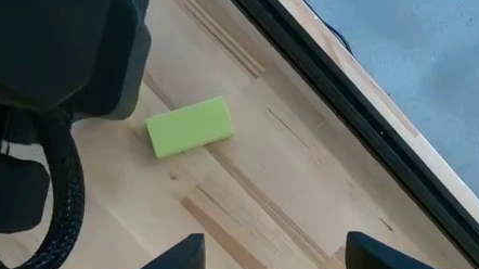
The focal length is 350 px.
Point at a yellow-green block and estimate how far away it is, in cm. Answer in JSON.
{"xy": [182, 129], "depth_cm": 26.1}
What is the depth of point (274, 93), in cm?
28.6
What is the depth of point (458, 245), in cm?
30.3
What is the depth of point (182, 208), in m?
0.28
